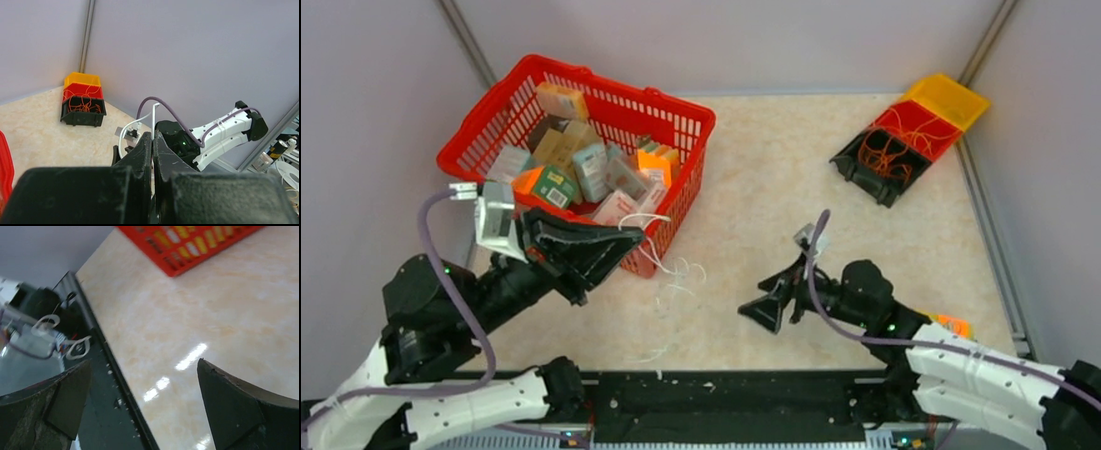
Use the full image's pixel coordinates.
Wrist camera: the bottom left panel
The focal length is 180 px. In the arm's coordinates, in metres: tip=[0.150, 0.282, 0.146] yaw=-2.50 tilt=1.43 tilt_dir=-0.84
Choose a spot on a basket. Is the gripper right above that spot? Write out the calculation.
Basket: pixel (187, 245)
Where the gripper would land: (197, 396)
Error right in the picture: about 0.037 m, after correcting for the viewing angle (in raw pixels, the point is left of the landing spot)
Error up in the picture: about 0.217 m
Picture right, in the arm's axes = (cos(yaw), sin(yaw)) = (cos(-2.50), sin(-2.50)) = (-0.801, -0.598)
Picture up, in the arm's axes = (-sin(yaw), cos(yaw)) = (0.598, -0.801)
Move = error right * picture right + error up * picture up = 0.037 * (-0.801, -0.598) + 0.217 * (0.598, -0.801) = (0.100, -0.196) m
Goal = tip + move = (0.150, 0.282) + (0.100, -0.196) = (0.250, 0.086) m
Distance to move = sqrt(0.100^2 + (-0.196)^2) = 0.220 m
Lined up (within 0.02 m)? 0.220 >= 0.02, so no
